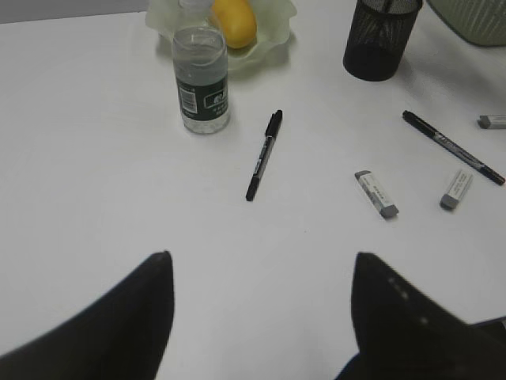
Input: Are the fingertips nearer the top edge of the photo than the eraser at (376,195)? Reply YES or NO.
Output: NO.
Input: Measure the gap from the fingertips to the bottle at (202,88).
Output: Approximately 13.0 inches.
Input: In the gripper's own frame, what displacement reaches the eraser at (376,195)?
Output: 5.0 inches to the right; 3.8 inches down; 11.1 inches forward.
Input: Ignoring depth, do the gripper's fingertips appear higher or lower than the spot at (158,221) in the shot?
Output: Lower.
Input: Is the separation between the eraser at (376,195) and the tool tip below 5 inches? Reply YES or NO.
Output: NO.
